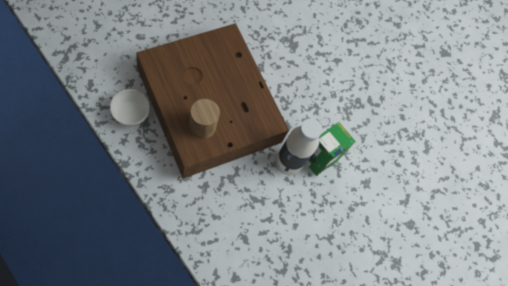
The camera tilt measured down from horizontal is 65 degrees.
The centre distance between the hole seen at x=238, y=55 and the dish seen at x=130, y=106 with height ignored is 20 centimeters.
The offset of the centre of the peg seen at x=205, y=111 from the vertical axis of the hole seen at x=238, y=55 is 14 centimeters.
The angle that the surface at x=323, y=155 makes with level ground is 90 degrees.
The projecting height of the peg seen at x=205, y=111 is 5 centimeters.
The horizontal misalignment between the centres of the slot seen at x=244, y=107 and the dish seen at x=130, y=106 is 18 centimeters.
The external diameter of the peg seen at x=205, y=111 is 4 centimeters.
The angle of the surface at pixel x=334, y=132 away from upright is 90 degrees.
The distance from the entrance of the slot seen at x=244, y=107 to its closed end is 1 centimeter.
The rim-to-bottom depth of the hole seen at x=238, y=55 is 1 centimeter.
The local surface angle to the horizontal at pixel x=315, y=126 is 0 degrees.
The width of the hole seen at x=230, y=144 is 1 centimeter.
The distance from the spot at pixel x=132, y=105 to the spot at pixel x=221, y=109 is 15 centimeters.
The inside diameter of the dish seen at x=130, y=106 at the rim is 6 centimeters.
